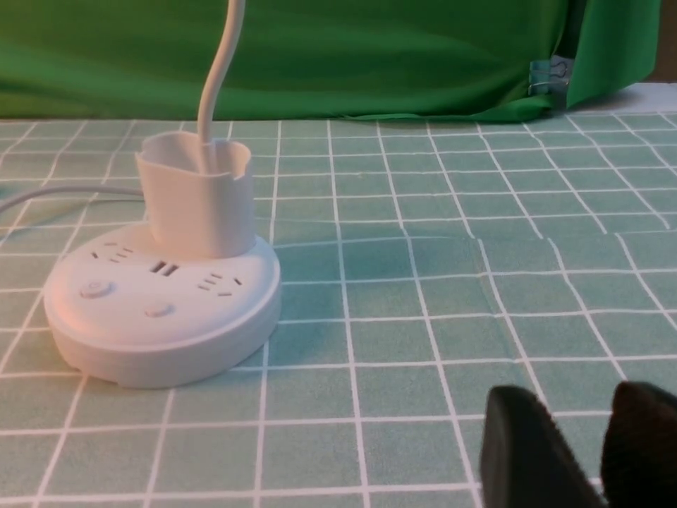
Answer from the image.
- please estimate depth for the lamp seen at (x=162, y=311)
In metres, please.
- 0.339m
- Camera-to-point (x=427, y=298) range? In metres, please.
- 0.394m
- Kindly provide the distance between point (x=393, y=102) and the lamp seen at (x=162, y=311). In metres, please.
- 0.362m
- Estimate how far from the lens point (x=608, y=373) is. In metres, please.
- 0.339m
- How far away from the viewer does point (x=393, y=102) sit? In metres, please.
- 0.619m
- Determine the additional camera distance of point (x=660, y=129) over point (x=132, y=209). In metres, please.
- 0.105m
